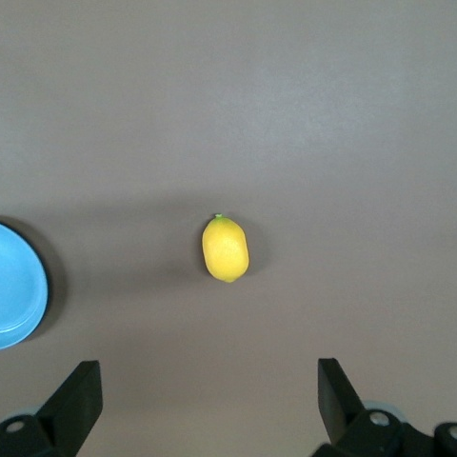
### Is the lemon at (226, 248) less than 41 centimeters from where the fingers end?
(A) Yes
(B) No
A

